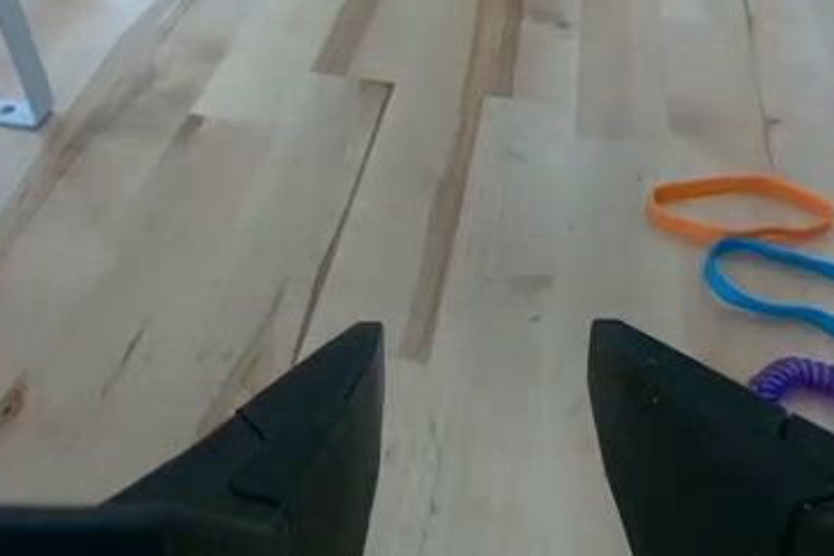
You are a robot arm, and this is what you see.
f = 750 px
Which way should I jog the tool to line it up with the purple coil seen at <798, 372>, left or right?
Right
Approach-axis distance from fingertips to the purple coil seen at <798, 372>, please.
About 12.1 centimetres
